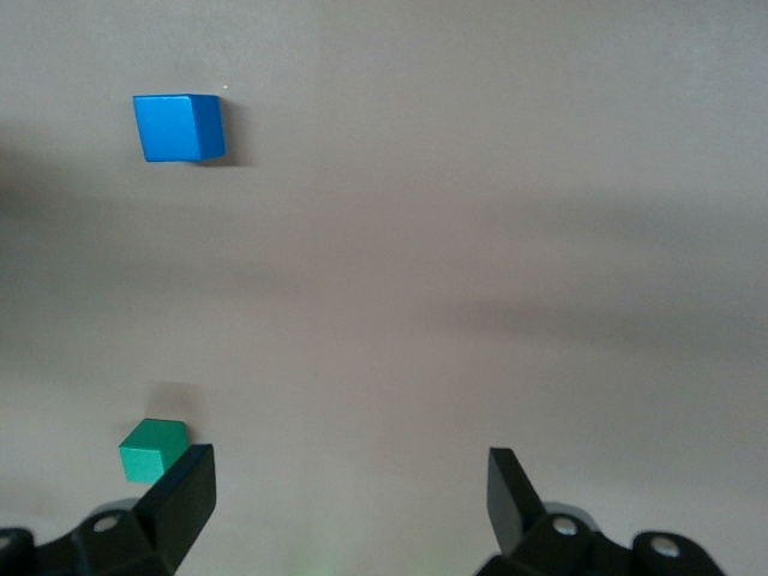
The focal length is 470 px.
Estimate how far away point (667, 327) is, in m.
0.440
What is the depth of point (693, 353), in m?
0.448
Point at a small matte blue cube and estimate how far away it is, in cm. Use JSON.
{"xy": [180, 125], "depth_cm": 36.0}
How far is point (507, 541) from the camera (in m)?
0.126
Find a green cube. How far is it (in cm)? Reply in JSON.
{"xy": [156, 443], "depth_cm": 49.9}
